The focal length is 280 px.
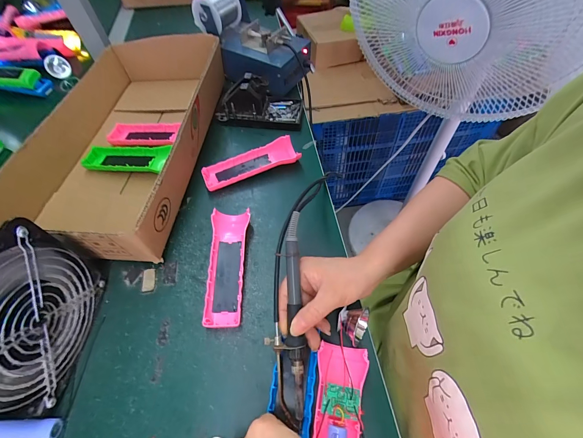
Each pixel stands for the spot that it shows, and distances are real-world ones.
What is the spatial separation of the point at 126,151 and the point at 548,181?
20.64 inches

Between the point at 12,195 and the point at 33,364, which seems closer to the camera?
the point at 33,364

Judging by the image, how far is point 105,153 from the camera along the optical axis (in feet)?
1.513

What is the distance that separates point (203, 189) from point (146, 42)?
34.6 centimetres

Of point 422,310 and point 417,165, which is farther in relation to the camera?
point 417,165

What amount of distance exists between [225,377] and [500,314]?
0.262 meters

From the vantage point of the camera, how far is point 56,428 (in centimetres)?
27.0

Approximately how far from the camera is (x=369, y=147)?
3.311 ft

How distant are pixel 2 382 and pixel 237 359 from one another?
19.5cm

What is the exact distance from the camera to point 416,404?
0.241 meters

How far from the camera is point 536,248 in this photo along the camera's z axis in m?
0.175

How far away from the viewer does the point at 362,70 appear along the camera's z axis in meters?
0.949

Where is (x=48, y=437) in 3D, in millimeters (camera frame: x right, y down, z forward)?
(-230, 206, 266)

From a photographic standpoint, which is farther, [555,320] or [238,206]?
[238,206]

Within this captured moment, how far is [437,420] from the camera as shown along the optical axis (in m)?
0.199

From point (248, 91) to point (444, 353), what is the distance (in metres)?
0.458

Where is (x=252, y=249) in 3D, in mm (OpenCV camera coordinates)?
(-54, 42, 387)

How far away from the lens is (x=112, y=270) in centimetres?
36.8

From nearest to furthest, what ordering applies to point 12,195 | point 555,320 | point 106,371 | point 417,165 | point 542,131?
point 555,320 → point 542,131 → point 106,371 → point 12,195 → point 417,165

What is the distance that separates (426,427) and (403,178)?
3.603 ft

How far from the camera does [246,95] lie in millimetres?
485

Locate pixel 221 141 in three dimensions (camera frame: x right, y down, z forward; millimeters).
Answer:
(-125, -137, 499)

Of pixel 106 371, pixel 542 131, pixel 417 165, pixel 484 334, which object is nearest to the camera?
pixel 484 334
